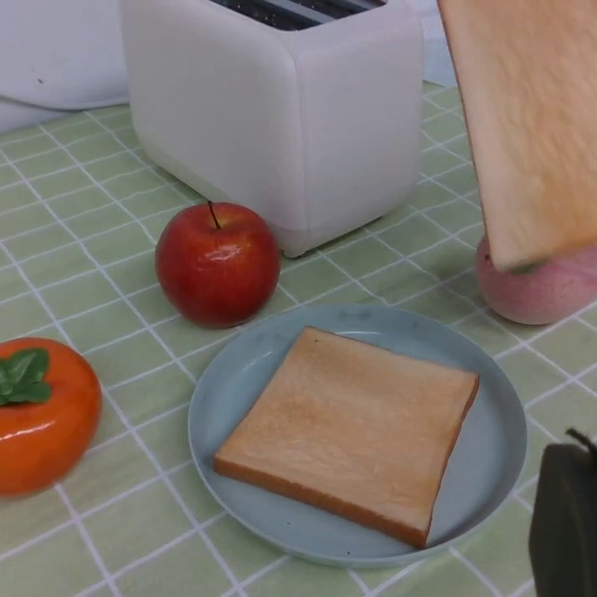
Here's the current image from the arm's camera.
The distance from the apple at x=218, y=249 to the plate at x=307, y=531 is 6.8 inches.
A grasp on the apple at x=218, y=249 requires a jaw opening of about 3.1 inches.
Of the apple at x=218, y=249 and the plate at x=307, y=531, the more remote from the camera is the apple.
